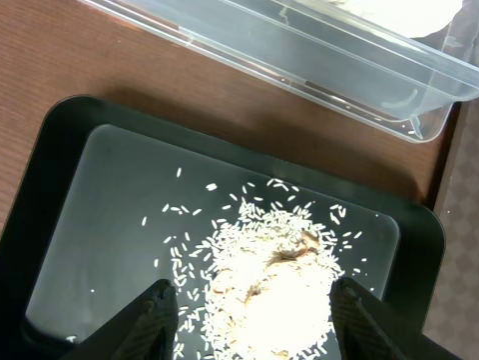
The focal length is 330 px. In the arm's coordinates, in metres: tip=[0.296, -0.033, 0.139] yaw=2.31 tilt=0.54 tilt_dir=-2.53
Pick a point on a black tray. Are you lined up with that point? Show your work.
Black tray: pixel (72, 268)
Spot straight below the gripper: (233, 242)
Error right in the image ≈ -0.117 m
Error up in the image ≈ -0.022 m
Image right, in the arm's axes = (cos(yaw), sin(yaw)) = (cos(2.31), sin(2.31)) = (-0.674, 0.739)
Image up, in the arm's axes = (-sin(yaw), cos(yaw)) = (-0.739, -0.674)
Move = error right × image right + error up × image up = -0.117 × (-0.674, 0.739) + (-0.022) × (-0.739, -0.674) = (0.095, -0.072) m
Target = tip + move = (0.296, -0.033) + (0.095, -0.072) = (0.391, -0.105) m
Length of the move = √(0.095² + (-0.072)²) = 0.119 m
Lined up (within 0.02 m)? 0.119 ≥ 0.02, so no
